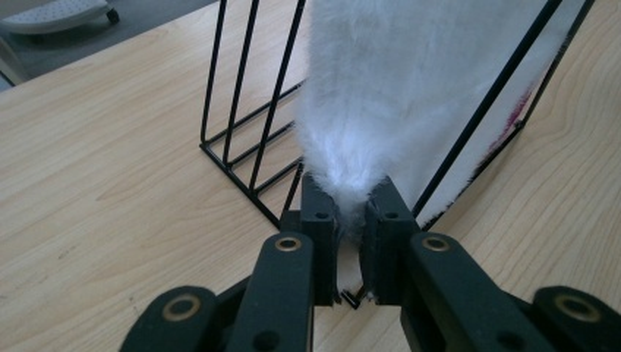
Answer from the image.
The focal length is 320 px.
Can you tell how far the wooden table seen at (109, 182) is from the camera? 22.6 cm
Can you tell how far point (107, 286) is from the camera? 18.3 cm
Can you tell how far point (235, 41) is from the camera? 32.8 cm
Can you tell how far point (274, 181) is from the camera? 22.2 cm
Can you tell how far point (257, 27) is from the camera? 34.2 cm
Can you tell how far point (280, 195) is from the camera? 21.5 cm
